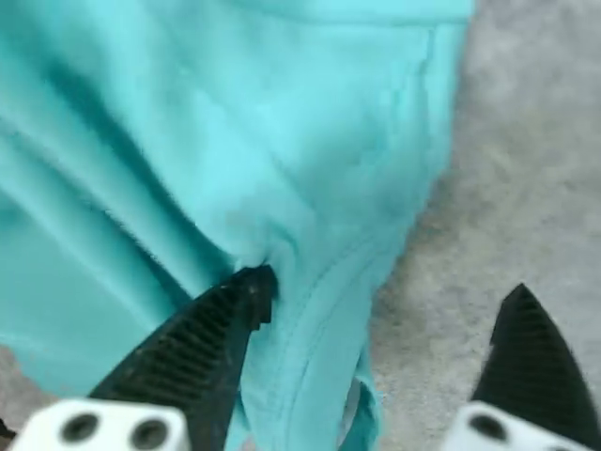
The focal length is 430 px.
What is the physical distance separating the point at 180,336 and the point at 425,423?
154mm

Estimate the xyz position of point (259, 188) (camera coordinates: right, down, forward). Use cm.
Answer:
(-1.0, -0.9, 12.4)

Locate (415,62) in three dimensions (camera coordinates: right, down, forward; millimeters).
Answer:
(29, -38, 103)

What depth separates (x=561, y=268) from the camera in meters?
0.140

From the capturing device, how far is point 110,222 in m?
0.136

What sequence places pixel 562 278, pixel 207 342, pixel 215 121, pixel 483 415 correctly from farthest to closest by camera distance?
pixel 562 278 > pixel 215 121 > pixel 207 342 > pixel 483 415

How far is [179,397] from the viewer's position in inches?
3.25

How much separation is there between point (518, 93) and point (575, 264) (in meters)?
0.066

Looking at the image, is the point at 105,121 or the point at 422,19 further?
the point at 105,121

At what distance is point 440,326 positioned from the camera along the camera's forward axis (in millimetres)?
160

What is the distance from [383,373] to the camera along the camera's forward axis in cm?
17.9

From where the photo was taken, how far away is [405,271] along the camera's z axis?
0.144 metres

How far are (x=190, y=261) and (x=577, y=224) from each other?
0.121 meters

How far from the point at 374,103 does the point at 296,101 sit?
2.0 cm

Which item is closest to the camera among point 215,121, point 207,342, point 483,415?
point 483,415

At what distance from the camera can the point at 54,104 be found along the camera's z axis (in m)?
0.116

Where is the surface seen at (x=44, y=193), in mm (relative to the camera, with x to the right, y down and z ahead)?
(-74, -8, 128)

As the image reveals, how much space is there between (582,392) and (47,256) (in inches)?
5.97

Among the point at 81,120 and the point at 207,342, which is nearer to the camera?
the point at 207,342

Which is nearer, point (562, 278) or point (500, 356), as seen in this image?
point (500, 356)

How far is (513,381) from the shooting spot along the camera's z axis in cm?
8.4

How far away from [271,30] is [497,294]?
11.4cm

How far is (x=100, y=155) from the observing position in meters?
0.124
